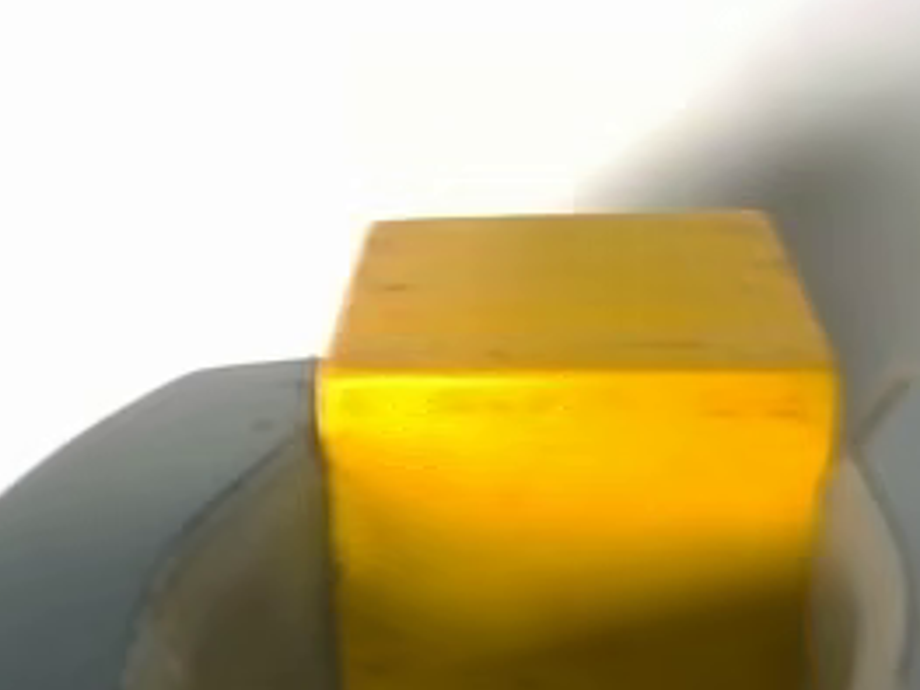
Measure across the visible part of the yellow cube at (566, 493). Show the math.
Real span: about 3.6 cm
Opposite edges: (330, 493), (816, 493)
Span in pixels = 816 - 330 = 486 px
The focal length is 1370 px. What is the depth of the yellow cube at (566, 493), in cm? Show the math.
Depth = focal length * real span / span in pixels = 1370 * 3.6 / 486 = 10.1 cm
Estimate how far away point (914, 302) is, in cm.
25.9
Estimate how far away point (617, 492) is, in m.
0.10
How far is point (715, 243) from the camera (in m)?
0.12
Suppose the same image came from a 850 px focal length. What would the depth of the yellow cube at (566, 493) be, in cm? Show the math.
Depth = focal length * real span / span in pixels = 850 * 3.6 / 486 = 6.3 cm
